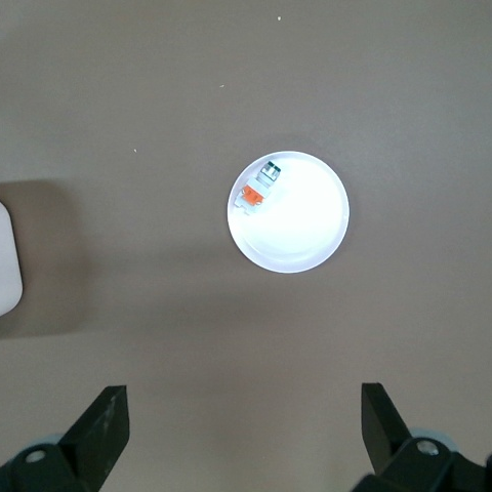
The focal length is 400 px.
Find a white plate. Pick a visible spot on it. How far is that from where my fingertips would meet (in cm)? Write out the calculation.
Where the fingertips would meet: at (244, 392), depth ≈ 16.4 cm
White plate: at (296, 230), depth ≈ 61.9 cm
Ahead = object depth - fingertip depth = 61.9 - 16.4 = 45.5 cm
Right of the fingertips ≈ 5.1 cm
Down from the fingertips ≈ -8.7 cm
Total distance = √(ahead² + right² + down²) = √(45.5² + 5.1² + (-8.7)²) = 46.6 cm
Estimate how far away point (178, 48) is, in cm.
59.4
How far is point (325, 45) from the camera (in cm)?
58.3
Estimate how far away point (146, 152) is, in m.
0.618
